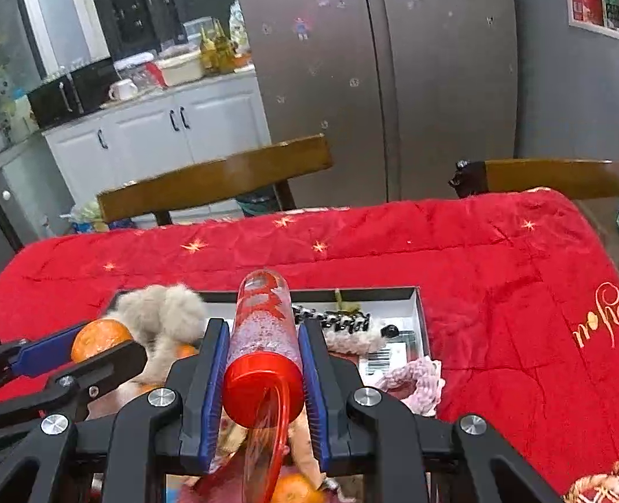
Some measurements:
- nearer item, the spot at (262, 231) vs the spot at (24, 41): The spot at (262, 231).
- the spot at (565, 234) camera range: 36.5 cm.
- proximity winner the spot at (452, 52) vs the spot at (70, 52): The spot at (452, 52).
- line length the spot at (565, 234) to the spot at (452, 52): 84.1 cm.
